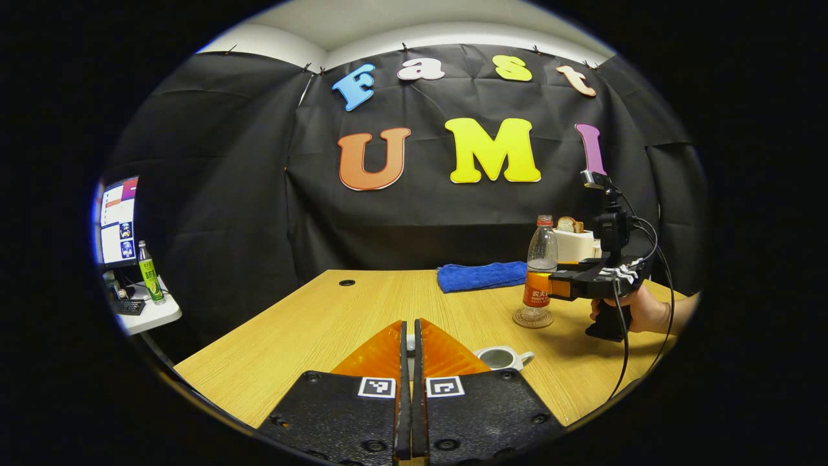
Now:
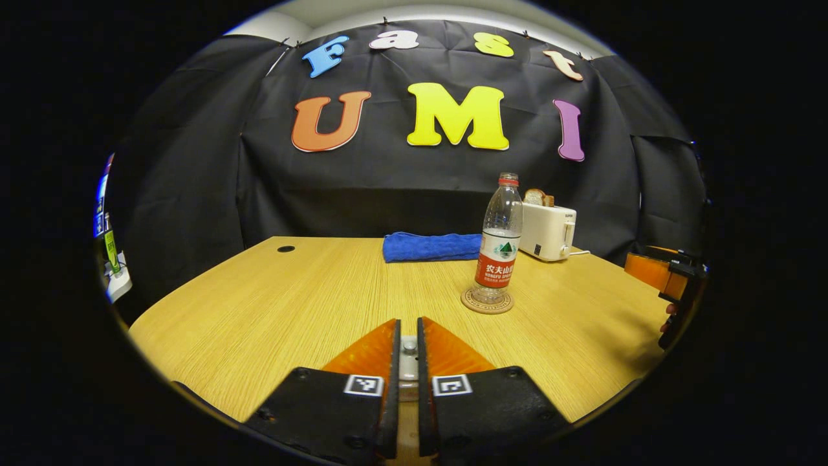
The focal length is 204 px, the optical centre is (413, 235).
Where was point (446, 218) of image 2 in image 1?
[491, 248]
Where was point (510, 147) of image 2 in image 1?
[542, 178]
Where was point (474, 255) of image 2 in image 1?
[518, 282]
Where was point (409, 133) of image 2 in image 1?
[452, 171]
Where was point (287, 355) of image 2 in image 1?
hidden
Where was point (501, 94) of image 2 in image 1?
[529, 125]
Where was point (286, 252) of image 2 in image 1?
[348, 285]
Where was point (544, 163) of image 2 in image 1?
[572, 189]
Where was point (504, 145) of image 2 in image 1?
[537, 176]
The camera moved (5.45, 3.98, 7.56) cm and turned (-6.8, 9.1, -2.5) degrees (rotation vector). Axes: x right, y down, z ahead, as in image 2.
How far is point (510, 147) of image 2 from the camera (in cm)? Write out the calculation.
Same point in image 1: (542, 178)
Lens distortion: too large to triangulate
Depth ≈ 55.6 cm
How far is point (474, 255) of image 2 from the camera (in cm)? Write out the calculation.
Same point in image 1: (518, 282)
Lens distortion: too large to triangulate
Depth ≈ 48.2 cm
